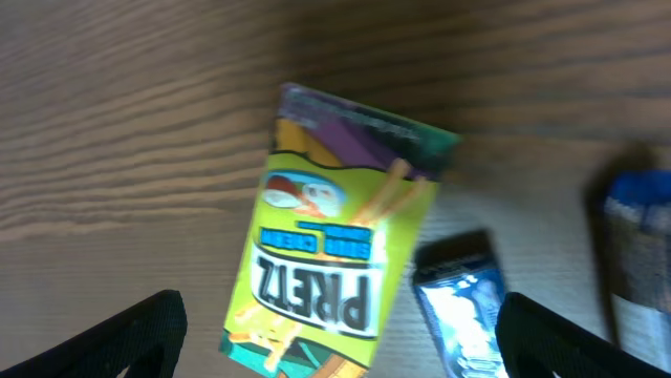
Would the gripper still be short of the packet at x=358, y=159 after advancing 3.3cm in the direction it points? (Y/N)

Y

What move in the plane perpendicular to the gripper's axis makes the tool tip face the packet at x=358, y=159 head-on?

0.9cm right, 2.0cm up

